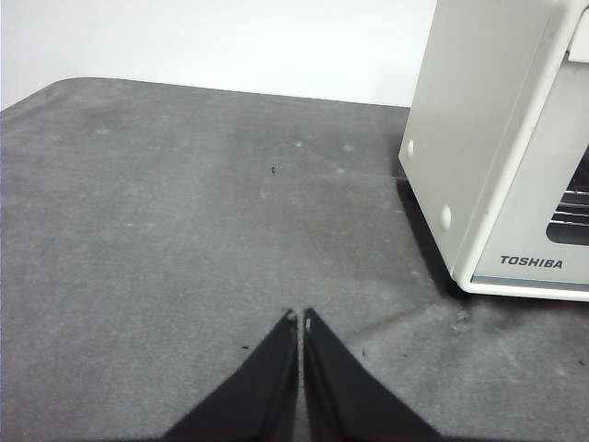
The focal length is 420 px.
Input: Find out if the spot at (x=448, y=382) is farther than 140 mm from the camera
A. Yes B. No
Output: A
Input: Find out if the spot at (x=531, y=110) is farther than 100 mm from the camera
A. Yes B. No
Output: A
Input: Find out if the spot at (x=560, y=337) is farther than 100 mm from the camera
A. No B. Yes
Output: B
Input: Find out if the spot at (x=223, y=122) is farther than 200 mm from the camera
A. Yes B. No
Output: A
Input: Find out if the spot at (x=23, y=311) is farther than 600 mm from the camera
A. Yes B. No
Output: B
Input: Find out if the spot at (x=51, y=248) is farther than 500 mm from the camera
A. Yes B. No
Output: B
